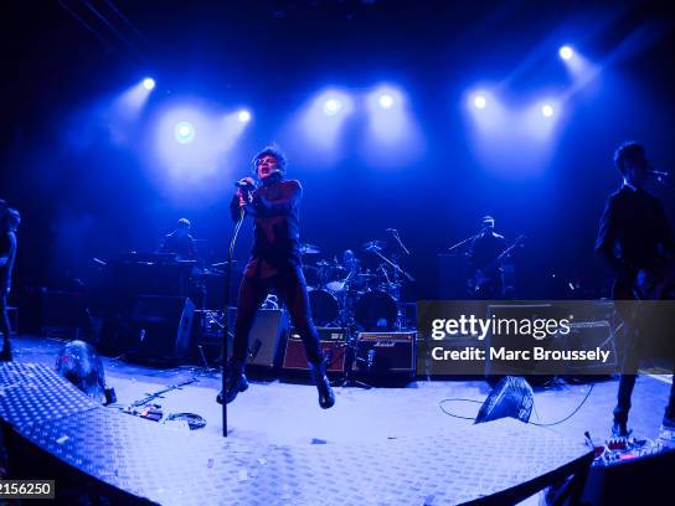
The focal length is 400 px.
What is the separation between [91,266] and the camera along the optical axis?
40.8ft

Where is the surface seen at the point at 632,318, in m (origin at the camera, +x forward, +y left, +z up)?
(3.22, -2.41, -0.53)

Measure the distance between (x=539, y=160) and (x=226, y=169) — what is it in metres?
9.55

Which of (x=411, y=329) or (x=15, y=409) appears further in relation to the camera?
(x=411, y=329)

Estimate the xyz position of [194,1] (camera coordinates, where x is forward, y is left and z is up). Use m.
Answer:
(8.75, 3.07, 5.40)

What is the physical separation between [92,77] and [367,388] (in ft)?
34.1

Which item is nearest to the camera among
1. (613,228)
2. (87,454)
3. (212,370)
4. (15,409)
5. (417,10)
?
(87,454)

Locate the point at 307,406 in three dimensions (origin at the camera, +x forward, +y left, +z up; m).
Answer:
(4.75, 0.35, -1.80)

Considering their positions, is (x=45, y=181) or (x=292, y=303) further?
(x=45, y=181)

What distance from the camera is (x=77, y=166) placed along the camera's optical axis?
11.7m

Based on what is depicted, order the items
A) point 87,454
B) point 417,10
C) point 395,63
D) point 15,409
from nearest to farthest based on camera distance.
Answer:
point 87,454
point 15,409
point 417,10
point 395,63

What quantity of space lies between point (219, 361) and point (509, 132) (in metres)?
10.1

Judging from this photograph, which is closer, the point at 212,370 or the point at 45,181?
the point at 212,370

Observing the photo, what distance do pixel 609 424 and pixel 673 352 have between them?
3.19 feet

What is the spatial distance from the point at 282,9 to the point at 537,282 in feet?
33.0

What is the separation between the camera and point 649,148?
34.3 ft

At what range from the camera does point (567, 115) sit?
11240mm

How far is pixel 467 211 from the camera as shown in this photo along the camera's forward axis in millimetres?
12320

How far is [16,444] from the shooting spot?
1.41 meters

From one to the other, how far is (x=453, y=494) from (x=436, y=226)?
461 inches

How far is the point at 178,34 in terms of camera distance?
9.86 metres

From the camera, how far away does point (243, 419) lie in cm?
415

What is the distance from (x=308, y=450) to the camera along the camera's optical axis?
1.45m
